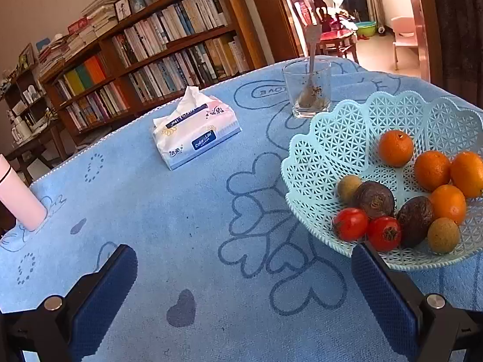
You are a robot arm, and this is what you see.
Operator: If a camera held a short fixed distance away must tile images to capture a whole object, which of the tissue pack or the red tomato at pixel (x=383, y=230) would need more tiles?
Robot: The tissue pack
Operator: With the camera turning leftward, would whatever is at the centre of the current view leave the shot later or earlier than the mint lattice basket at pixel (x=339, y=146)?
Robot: Later
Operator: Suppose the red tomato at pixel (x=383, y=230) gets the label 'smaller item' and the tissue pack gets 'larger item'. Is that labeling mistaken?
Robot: No
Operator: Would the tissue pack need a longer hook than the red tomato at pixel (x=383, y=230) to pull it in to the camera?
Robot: Yes
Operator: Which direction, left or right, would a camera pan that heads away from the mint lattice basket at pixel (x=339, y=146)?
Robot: Left
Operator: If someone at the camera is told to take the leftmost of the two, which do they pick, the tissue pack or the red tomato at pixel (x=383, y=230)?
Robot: The tissue pack
